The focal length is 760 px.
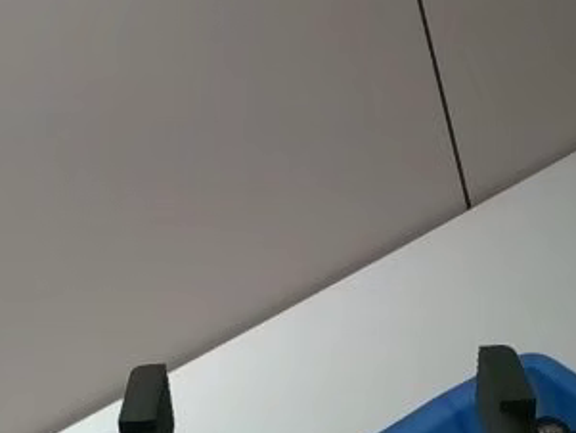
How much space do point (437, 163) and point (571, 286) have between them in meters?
0.163

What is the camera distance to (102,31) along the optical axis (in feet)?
1.609

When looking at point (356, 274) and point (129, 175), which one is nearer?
point (129, 175)

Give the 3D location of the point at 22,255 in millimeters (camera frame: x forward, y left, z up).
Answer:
(503, 176, -25)

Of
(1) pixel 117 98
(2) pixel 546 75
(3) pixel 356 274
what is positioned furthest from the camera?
(2) pixel 546 75

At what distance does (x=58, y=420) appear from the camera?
0.541m

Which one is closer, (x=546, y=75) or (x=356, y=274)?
(x=356, y=274)

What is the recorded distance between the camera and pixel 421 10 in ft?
1.955

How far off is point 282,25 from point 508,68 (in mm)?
222

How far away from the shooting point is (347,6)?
1.855 ft

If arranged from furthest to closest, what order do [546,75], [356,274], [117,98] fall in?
[546,75], [356,274], [117,98]

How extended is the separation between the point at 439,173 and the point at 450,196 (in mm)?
25

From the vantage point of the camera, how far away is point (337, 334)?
55.7cm

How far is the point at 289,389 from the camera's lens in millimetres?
514

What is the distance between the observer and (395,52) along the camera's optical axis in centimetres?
59.4

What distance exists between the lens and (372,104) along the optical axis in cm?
59.8

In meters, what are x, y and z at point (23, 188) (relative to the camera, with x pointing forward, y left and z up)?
(0.494, 0.173, 0.019)

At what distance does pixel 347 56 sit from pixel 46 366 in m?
0.313

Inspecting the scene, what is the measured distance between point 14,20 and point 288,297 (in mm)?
292

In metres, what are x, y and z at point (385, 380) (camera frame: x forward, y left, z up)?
(0.493, -0.062, -0.102)

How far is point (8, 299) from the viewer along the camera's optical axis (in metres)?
0.506

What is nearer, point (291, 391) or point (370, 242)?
point (291, 391)

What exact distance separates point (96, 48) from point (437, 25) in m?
0.278
